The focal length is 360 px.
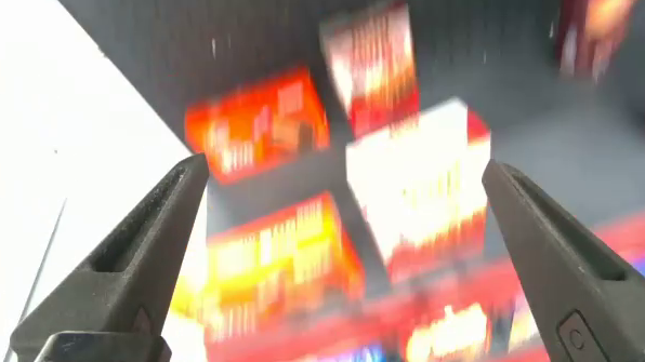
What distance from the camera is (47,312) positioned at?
6.7cm

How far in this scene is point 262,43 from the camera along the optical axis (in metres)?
0.437

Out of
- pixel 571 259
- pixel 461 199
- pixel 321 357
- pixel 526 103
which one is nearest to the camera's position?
pixel 571 259

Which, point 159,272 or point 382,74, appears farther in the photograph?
point 382,74

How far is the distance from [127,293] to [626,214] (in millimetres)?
412

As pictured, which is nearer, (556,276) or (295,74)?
(556,276)

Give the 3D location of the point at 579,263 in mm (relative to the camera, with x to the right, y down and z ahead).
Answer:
(58, 19, 81)

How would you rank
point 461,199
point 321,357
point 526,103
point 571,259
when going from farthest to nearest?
1. point 526,103
2. point 321,357
3. point 461,199
4. point 571,259

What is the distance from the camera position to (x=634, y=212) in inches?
12.98

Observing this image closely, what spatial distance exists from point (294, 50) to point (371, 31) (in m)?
0.102

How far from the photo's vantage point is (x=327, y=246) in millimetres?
279

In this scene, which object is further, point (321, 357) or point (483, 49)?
point (483, 49)

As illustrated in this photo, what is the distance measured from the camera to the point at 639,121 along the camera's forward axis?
39.2cm

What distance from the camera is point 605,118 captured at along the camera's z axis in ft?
1.335

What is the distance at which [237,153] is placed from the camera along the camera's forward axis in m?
0.492

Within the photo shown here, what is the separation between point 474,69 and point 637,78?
18.5 centimetres

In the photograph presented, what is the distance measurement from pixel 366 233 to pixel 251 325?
15.3 cm

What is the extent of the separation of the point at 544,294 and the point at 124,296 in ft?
0.328

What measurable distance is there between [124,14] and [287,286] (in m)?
0.334

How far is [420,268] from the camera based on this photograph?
347 millimetres

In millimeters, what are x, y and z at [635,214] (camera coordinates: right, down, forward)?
(288, 31, 328)

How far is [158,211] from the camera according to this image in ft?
0.322

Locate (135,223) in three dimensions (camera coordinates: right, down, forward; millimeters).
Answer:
(-48, 11, 90)
